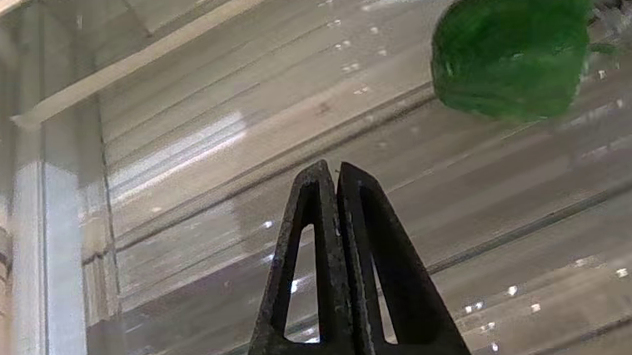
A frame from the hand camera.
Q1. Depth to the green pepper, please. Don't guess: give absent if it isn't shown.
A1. About 27.7cm from the camera.

